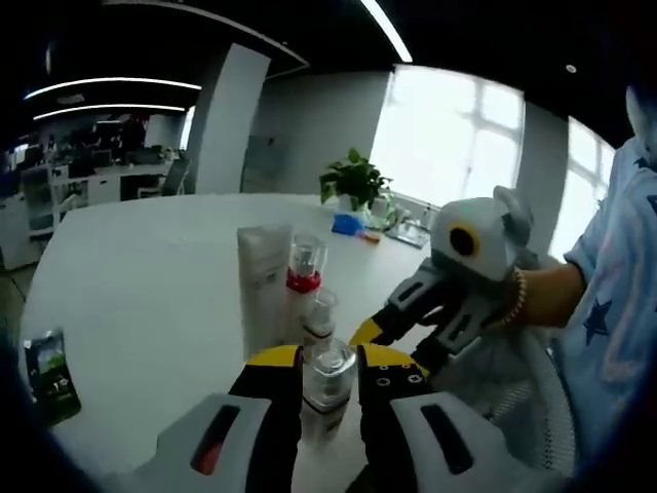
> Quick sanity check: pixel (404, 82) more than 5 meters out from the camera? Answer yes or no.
No
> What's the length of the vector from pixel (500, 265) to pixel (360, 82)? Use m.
3.16 meters or so.
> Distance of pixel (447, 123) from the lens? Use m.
Somewhere near 1.91 meters.
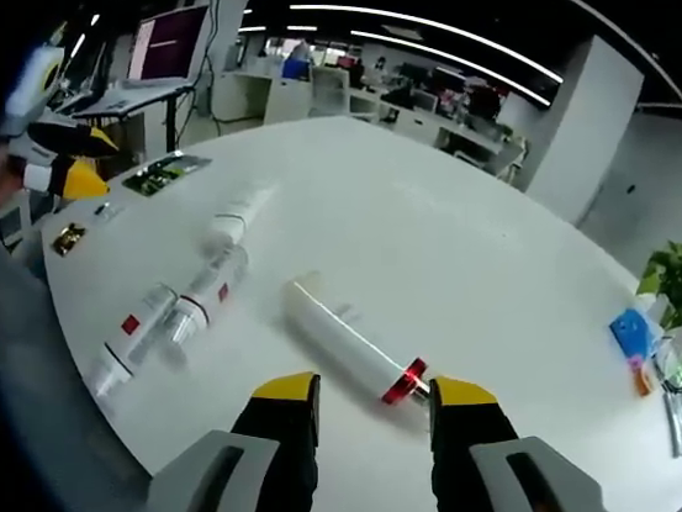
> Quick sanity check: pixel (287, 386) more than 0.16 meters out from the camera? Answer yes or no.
No
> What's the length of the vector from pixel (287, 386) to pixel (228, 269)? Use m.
0.16 meters or so.
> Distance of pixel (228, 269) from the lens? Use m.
Somewhere near 0.23 meters.
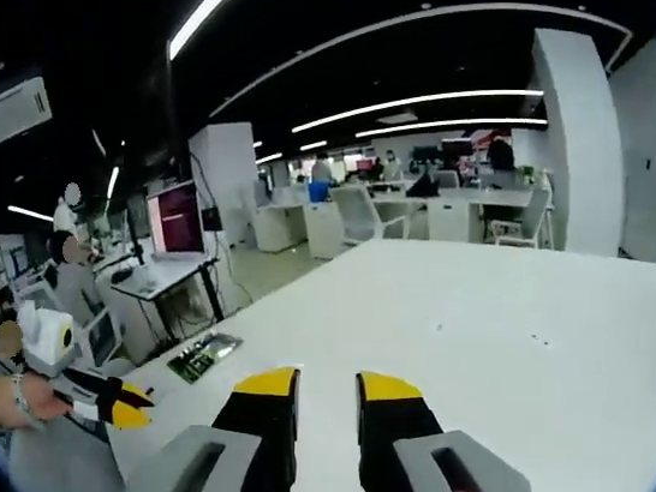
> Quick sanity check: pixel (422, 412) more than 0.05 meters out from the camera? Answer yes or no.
Yes
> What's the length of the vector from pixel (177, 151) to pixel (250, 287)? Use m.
2.28 meters or so.
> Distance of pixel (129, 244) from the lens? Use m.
Somewhere near 1.17 meters.
